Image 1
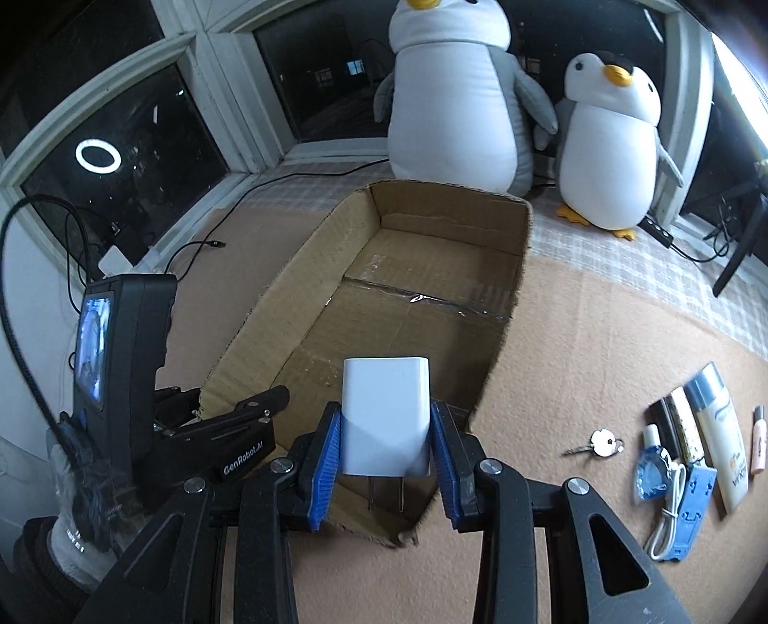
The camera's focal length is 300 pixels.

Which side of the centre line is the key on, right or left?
right

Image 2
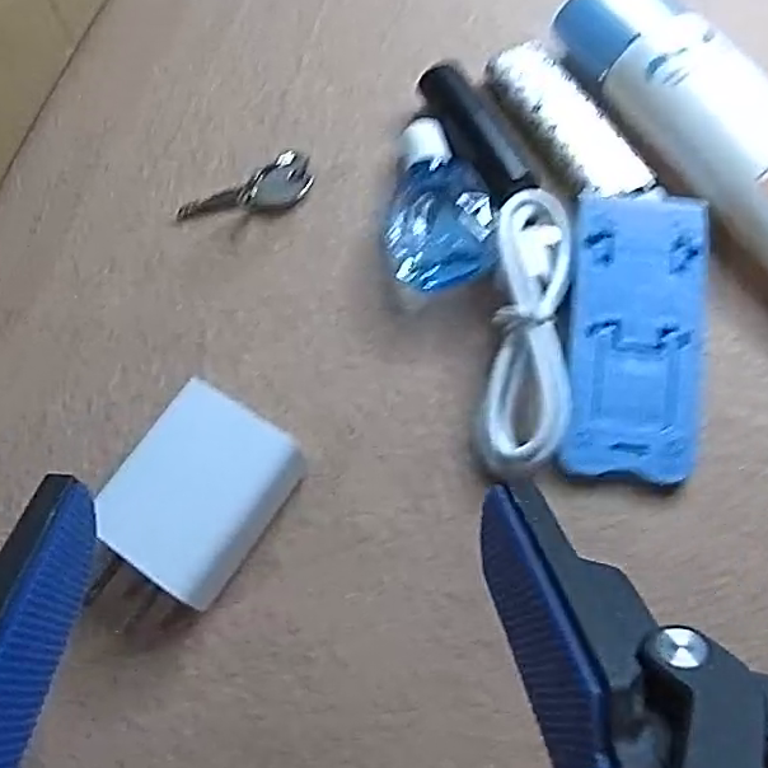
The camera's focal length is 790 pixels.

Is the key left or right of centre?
left

